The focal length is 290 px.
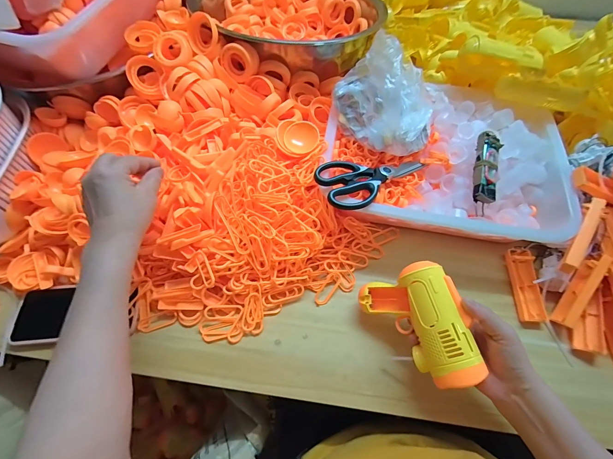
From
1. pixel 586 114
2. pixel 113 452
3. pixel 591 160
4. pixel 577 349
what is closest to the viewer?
pixel 113 452

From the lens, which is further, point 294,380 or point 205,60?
point 205,60

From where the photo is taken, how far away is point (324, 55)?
0.54 m

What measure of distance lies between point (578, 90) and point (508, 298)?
343mm

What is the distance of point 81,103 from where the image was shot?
20.75 inches

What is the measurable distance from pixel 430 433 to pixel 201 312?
0.36m

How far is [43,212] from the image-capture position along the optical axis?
1.416 ft

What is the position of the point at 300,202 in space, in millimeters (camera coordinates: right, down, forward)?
(-8, -38, 422)

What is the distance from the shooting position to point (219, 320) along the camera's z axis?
41.3cm

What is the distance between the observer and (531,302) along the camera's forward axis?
15.92 inches

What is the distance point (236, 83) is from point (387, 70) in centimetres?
25.0

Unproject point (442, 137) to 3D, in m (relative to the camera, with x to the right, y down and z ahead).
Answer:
(0.230, -0.154, 0.478)

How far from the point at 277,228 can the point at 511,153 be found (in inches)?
15.26

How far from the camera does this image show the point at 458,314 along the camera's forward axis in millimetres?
309

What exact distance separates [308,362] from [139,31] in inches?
24.43

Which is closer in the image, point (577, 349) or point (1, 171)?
point (577, 349)

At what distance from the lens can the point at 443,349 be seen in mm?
297

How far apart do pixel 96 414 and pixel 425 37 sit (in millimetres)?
794

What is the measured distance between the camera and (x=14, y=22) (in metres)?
0.41

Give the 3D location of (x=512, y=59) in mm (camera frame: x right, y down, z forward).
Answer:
(336, -275, 458)

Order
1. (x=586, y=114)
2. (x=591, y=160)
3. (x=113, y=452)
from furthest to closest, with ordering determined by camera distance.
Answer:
(x=586, y=114) > (x=591, y=160) > (x=113, y=452)

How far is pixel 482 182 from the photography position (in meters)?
0.41

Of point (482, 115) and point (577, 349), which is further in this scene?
point (482, 115)
